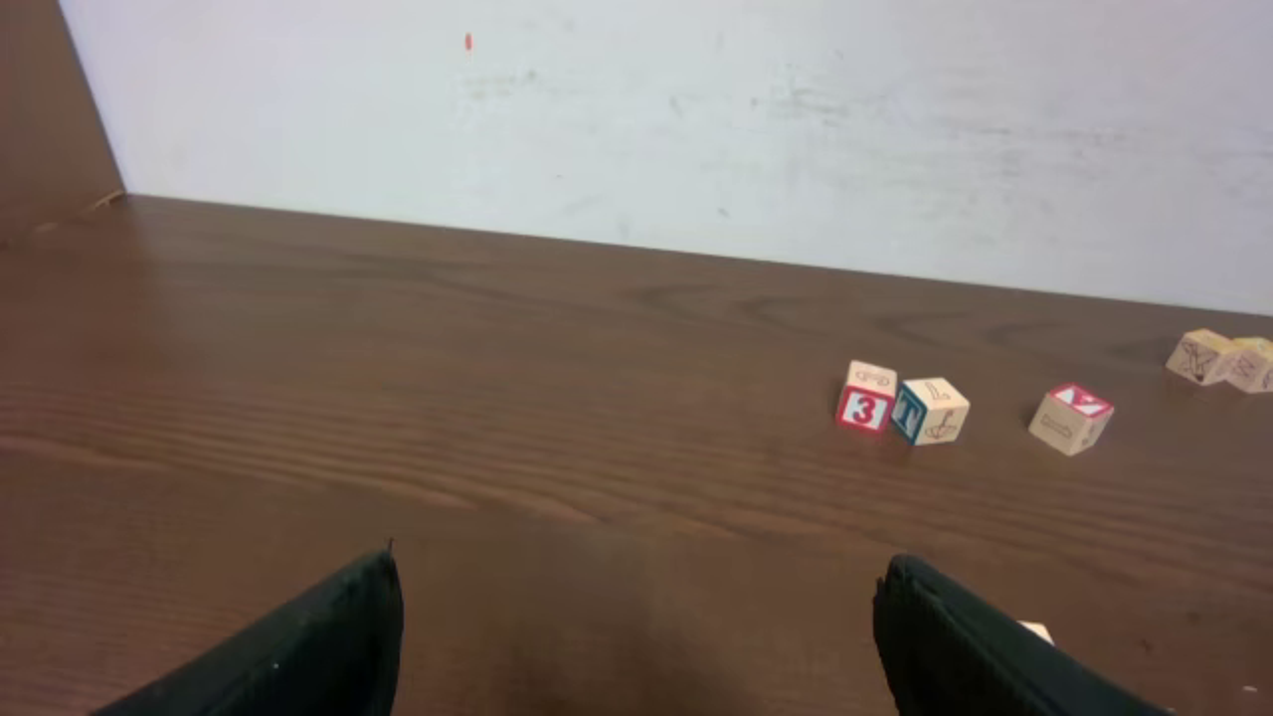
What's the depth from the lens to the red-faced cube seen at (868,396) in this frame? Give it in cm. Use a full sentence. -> The distance between the lens and the red-faced cube seen at (868,396) is 38.6 cm.
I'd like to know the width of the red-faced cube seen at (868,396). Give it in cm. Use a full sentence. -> The span of the red-faced cube seen at (868,396) from edge to edge is 2.8 cm.
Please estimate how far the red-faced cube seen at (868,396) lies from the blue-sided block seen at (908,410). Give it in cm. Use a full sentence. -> Measured point to point, the red-faced cube seen at (868,396) and the blue-sided block seen at (908,410) are 2.6 cm apart.
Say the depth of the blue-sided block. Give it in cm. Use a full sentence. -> Looking through the camera, the blue-sided block is about 38.7 cm away.
